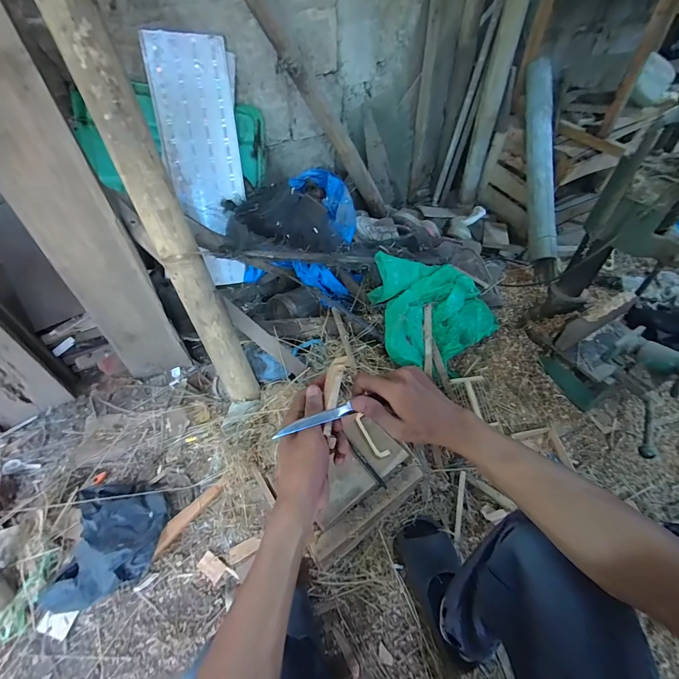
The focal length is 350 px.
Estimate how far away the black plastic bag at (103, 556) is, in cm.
74.0
